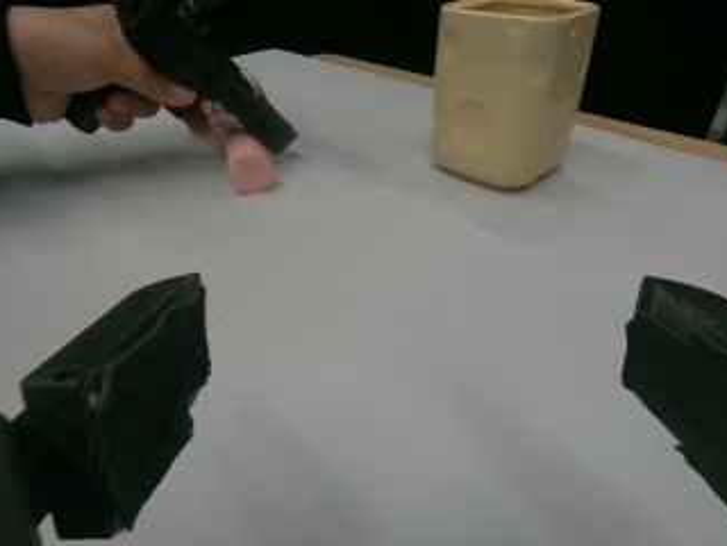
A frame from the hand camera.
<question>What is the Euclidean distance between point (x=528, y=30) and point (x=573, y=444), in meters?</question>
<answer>0.221m</answer>
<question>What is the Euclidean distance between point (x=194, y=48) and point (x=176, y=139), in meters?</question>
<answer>0.139m</answer>
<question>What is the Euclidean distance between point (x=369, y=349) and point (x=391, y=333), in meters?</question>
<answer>0.014m</answer>
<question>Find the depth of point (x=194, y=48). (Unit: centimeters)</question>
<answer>30.1cm</answer>
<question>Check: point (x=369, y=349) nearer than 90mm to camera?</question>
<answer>no</answer>
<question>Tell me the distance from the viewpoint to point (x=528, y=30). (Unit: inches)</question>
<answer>10.8in</answer>
